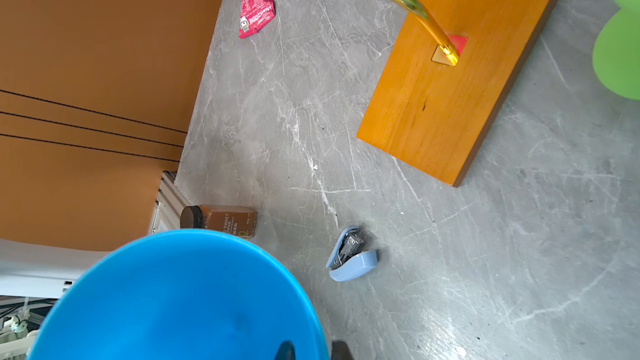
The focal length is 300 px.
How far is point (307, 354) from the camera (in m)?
0.090
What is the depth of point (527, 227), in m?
0.246
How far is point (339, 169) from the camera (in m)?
0.382
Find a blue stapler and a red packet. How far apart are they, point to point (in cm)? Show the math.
Blue stapler: pixel (350, 263), depth ≈ 32.7 cm
Red packet: pixel (258, 5), depth ≈ 50.7 cm
Difference across the image ≈ 38.8 cm
Depth difference = 50.7 − 32.7 = 18.0 cm
Straight-line distance = √(difference across the image² + depth difference²) = √(38.8² + 18.0²) = 42.8 cm
